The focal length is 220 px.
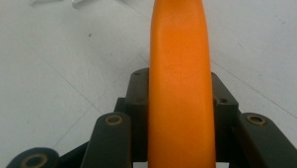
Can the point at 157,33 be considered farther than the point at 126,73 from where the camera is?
No

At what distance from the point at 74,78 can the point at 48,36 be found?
2.08 inches

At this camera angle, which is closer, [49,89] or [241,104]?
[241,104]

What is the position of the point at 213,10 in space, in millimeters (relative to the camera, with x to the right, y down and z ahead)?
(61, -69, 196)

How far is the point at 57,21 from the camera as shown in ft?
0.685

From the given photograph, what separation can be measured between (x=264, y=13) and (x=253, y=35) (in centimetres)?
2.7

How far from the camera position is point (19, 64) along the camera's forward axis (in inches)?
7.76

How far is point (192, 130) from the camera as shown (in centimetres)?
7.2

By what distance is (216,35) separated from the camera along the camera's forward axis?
0.188 metres

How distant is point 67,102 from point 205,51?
139 millimetres

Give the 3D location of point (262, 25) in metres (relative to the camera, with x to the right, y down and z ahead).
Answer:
(0.102, -0.053, 0.187)

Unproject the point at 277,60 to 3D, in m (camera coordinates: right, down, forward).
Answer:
(0.108, -0.020, 0.175)

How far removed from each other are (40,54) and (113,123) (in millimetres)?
159

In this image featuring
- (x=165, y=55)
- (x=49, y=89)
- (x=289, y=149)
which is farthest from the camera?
(x=49, y=89)

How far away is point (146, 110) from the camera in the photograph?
7.8cm

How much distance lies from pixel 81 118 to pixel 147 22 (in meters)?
0.103

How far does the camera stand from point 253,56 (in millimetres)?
178

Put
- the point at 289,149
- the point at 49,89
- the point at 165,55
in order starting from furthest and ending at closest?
the point at 49,89
the point at 165,55
the point at 289,149

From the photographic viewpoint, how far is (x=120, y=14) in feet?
0.671

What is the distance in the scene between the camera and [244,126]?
0.225 feet

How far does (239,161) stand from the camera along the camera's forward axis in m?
0.071

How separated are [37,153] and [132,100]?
0.112ft

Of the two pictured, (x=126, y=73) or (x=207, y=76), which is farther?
(x=126, y=73)
